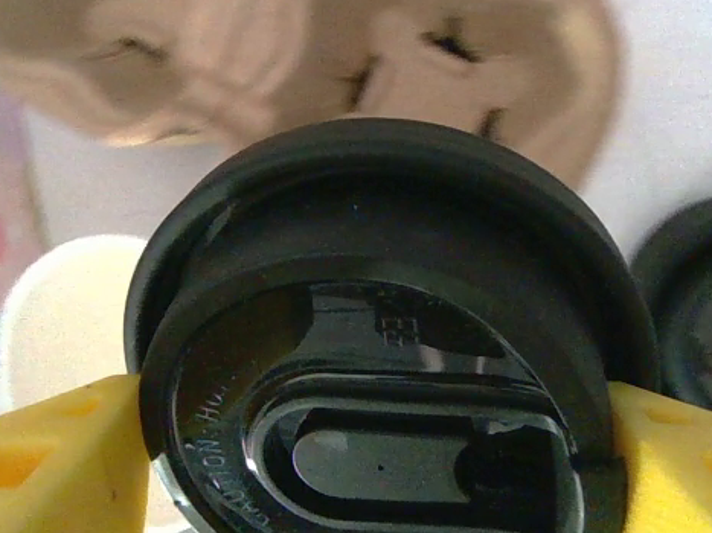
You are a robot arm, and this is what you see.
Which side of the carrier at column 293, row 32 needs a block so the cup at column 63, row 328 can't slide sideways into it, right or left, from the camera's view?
Left
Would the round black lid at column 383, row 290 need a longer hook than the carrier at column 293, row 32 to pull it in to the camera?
No
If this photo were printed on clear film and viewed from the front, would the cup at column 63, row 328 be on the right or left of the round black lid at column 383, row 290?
Left
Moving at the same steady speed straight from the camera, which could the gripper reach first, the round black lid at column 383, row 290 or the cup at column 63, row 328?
The round black lid
